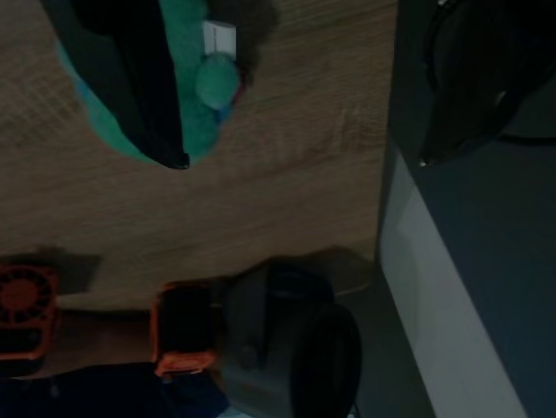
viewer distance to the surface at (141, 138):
3.6 inches.
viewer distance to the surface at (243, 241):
16.0 inches.
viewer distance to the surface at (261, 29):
8.7 inches.
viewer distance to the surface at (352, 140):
12.3 inches.
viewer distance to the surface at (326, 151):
12.5 inches.
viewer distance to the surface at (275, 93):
10.3 inches.
